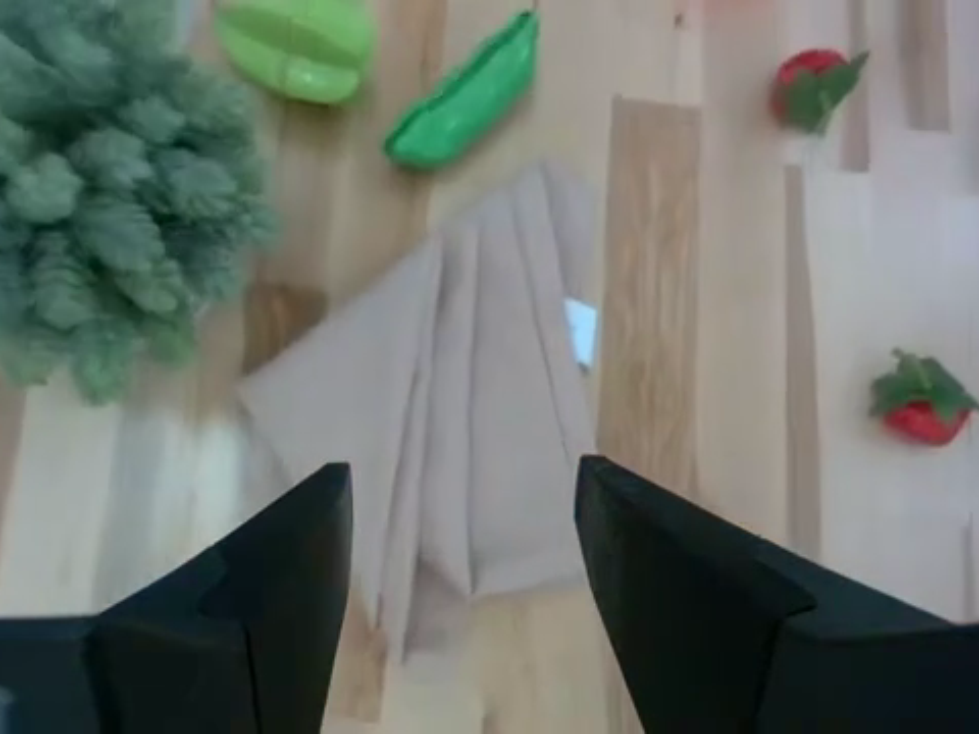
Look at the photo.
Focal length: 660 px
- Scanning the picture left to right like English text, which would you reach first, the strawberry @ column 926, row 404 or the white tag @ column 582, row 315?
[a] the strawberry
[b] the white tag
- b
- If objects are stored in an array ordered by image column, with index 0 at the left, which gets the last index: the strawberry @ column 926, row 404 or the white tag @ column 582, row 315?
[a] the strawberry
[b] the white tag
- a
